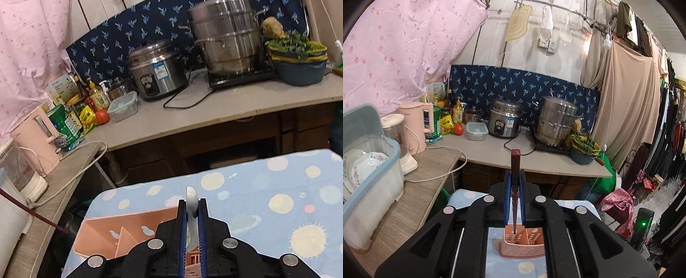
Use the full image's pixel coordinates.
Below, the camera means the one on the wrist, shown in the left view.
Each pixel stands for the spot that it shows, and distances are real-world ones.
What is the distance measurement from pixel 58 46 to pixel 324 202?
142.3 cm

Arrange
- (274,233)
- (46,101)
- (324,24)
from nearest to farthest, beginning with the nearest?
1. (274,233)
2. (324,24)
3. (46,101)

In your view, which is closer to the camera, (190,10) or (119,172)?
(190,10)

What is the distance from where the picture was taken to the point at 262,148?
96.0cm

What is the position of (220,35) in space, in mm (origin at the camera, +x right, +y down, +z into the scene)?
(170, -391, 633)

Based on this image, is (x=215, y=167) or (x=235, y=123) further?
(x=215, y=167)

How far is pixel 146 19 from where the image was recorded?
3.078 feet

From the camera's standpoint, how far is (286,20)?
73.3 cm

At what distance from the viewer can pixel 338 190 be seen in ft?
0.842

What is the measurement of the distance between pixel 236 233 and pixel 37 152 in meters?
0.742

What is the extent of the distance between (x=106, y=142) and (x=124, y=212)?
36.7cm

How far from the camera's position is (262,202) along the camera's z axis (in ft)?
1.050

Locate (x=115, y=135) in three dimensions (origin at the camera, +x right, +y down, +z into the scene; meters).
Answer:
(-0.232, -0.019, 0.776)

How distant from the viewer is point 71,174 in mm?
584

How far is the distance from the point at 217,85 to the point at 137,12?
0.656m

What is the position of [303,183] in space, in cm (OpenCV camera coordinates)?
(26.0, 8.2, 31.2)

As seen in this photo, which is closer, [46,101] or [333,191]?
[333,191]

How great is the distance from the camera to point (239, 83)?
72.2cm

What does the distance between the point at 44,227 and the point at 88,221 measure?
0.980ft

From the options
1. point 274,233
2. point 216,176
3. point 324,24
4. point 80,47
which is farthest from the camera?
point 80,47

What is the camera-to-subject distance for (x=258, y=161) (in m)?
0.410

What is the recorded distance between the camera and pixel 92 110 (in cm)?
99.8

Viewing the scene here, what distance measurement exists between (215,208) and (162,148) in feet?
1.620
